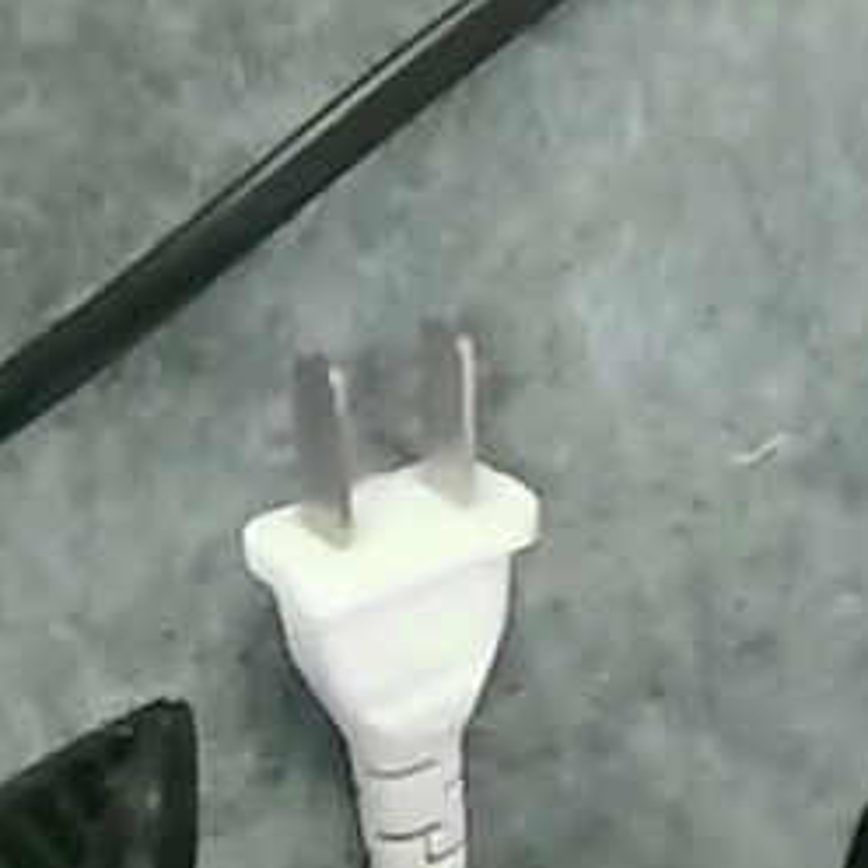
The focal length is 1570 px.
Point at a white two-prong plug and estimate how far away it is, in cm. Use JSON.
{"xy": [386, 568], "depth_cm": 13.4}
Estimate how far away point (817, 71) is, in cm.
14.2
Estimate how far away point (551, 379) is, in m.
0.145
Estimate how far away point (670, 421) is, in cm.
14.8
